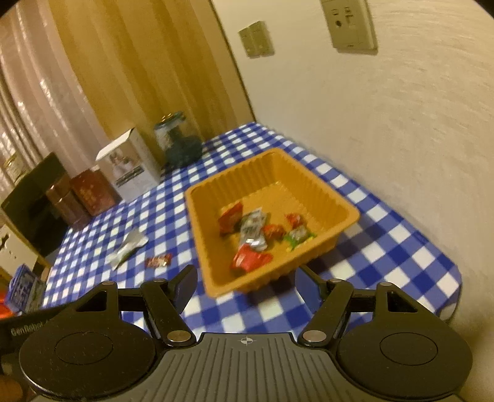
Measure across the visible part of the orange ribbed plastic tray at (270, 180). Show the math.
Physical size ≈ 21.3 cm
Opposite edges: (197, 251), (328, 185)
Apparent size = sqrt((328 - 197)^2 + (251 - 185)^2) = 147 px
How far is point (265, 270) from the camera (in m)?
0.258
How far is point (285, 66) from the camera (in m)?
0.425
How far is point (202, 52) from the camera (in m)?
0.617
